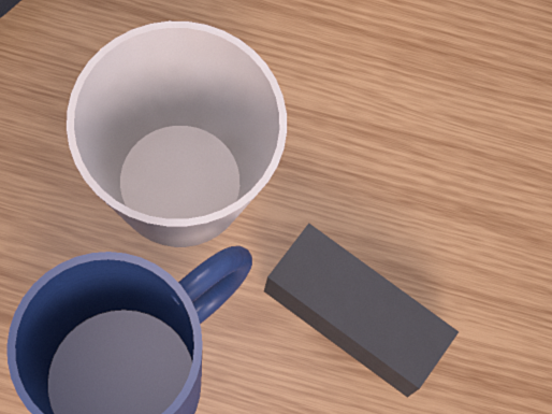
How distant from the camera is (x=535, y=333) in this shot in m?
0.52

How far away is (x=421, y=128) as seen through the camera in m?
0.54

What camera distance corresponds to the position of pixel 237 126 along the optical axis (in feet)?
1.67

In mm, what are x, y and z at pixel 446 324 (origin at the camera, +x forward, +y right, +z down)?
(486, 75, 52)

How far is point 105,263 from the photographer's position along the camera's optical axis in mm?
420

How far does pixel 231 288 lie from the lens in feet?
1.56

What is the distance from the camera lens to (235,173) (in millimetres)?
526

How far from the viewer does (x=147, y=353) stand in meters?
0.50

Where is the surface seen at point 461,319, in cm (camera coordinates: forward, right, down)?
(51.7, 8.7, 5.3)

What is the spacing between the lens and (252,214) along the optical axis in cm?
52.5

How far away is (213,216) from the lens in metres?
0.44
